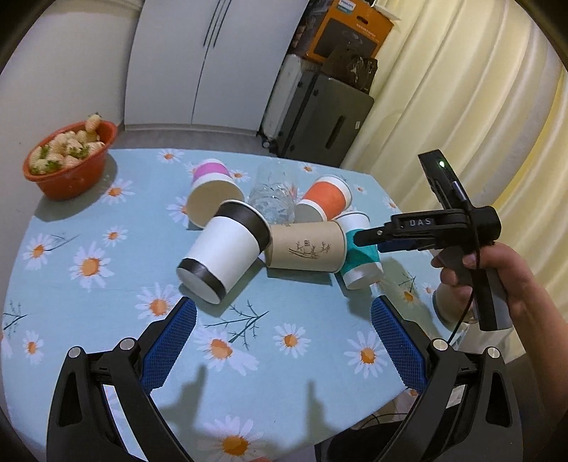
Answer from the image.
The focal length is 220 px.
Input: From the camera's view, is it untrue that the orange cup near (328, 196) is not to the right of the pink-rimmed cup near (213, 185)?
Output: Yes.
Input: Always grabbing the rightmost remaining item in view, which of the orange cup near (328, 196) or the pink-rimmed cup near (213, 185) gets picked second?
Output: The pink-rimmed cup.
